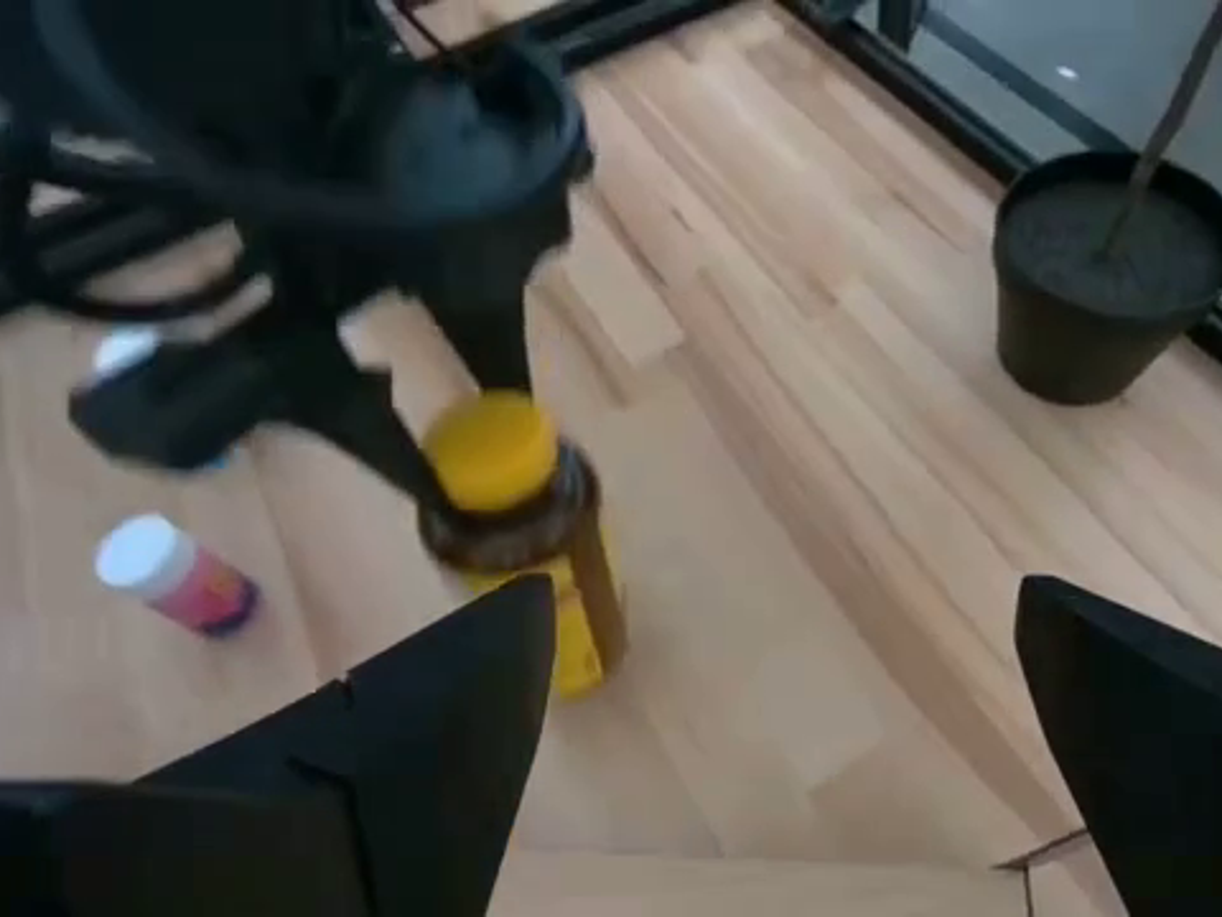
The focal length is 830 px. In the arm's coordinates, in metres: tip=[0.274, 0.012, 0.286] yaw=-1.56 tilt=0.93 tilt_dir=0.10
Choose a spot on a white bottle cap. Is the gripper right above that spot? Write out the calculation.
White bottle cap: at (148, 551)
Where the gripper would land: (820, 863)
Gap right in the picture ≈ -0.310 m
Gap up in the picture ≈ 0.132 m
Picture right, in the arm's axes = (cos(yaw), sin(yaw)) = (cos(-1.56), sin(-1.56)) = (0.011, -1.000)
Picture up, in the arm's axes = (-sin(yaw), cos(yaw)) = (1.000, 0.011)
Move = gap right × picture right + gap up × picture up = -0.310 × (0.011, -1.000) + 0.132 × (1.000, 0.011) = (0.129, 0.311) m
Goal = tip + move = (0.274, 0.012) + (0.129, 0.311) = (0.403, 0.323) m
Length of the move = √(0.129² + 0.311²) = 0.337 m
Lined up (within 0.02 m)? 0.337 ≥ 0.02, so no
